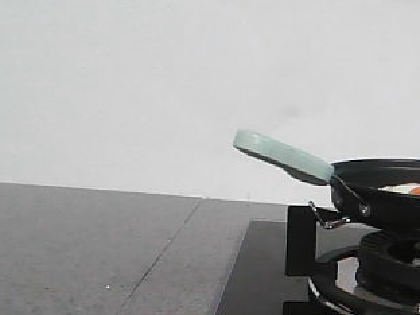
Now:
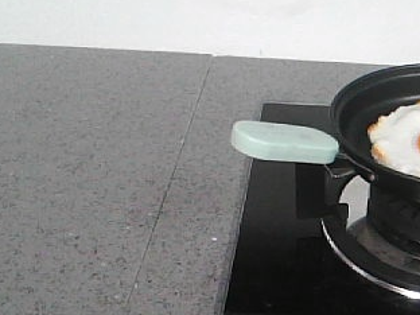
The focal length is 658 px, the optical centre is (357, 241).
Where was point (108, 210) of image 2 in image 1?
[89, 276]
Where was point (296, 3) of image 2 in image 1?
hidden
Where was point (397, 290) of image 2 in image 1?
out of view
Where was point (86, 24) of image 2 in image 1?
[86, 166]
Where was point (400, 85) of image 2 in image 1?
[386, 171]
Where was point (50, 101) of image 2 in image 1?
[41, 214]
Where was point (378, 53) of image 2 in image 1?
hidden
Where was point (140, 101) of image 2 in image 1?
[130, 218]
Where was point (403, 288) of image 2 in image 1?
out of view
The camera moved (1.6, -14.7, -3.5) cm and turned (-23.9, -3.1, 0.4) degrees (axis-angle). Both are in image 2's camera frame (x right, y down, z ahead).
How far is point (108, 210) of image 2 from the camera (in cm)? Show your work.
Same point in image 1: (89, 276)
Lens distortion: small
Without the rotation = (89, 276) rotated by (23.9, 3.1, -0.4) degrees = (113, -5)
Shift in y = -5 - 210 = -215 px
Pixels from centre = -5 - 241 = -246 px
Depth = (focal length * move down - pixels from centre * move ahead) / shift = (658 * (-14.7) - (-246) * (-3.5)) / (-215) = (-9672.6 - 861) / (-215) = -10533.6 / (-215) = 49.0 cm
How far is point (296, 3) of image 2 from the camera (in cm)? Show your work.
Same point in image 1: hidden, so can't triangulate
Depth by eye: about 66.1 cm
